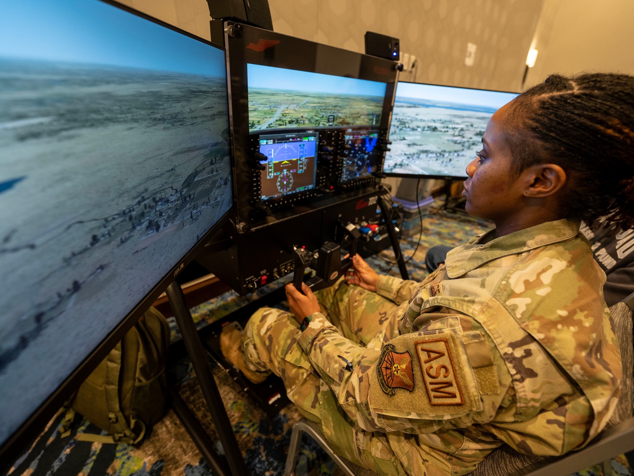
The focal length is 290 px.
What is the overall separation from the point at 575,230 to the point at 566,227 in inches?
0.9

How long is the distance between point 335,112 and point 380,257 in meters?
1.44

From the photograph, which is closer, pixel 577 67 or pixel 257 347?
pixel 257 347

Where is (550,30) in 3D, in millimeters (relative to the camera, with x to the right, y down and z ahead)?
(3244, -2875, 3894)

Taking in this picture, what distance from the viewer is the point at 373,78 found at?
132 centimetres

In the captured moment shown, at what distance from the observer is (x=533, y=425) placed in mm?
500

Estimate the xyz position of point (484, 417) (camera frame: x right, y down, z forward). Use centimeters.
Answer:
(31, 33, 52)

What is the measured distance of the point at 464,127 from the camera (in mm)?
1980

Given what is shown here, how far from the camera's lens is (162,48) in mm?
555

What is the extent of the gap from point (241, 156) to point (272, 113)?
19 cm

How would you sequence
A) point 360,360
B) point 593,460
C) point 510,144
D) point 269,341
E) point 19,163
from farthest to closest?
point 269,341 → point 360,360 → point 510,144 → point 593,460 → point 19,163

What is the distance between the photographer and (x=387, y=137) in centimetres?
156

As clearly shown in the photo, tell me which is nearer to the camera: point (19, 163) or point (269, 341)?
point (19, 163)

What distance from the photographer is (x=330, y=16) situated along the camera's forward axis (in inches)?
65.7

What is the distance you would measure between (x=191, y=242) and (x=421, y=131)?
1646 millimetres

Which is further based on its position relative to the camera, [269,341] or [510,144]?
[269,341]

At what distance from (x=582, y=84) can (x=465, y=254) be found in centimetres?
41

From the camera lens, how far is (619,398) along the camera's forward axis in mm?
516

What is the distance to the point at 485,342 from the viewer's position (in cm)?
51

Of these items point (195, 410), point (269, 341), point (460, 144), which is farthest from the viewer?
point (460, 144)

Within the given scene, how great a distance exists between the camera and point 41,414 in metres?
0.38

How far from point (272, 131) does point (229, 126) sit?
17cm

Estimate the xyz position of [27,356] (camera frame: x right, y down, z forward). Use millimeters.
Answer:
(-347, 143, 357)
